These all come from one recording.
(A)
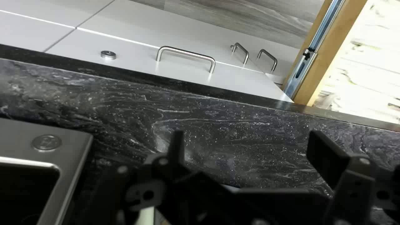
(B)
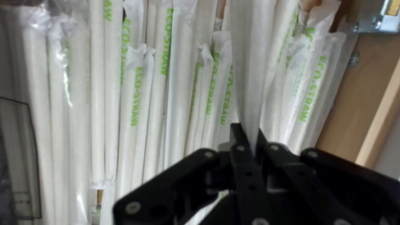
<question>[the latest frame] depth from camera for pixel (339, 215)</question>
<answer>7.3 cm.</answer>
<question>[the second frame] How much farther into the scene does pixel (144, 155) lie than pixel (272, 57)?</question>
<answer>6.1 cm.</answer>
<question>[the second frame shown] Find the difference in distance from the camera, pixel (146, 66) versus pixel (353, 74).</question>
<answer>2.7 cm.</answer>
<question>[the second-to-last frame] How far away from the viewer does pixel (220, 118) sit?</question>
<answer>34.5 cm.</answer>
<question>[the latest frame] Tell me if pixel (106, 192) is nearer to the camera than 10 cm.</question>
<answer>No.</answer>
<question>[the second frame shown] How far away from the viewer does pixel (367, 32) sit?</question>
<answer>14.4 cm.</answer>
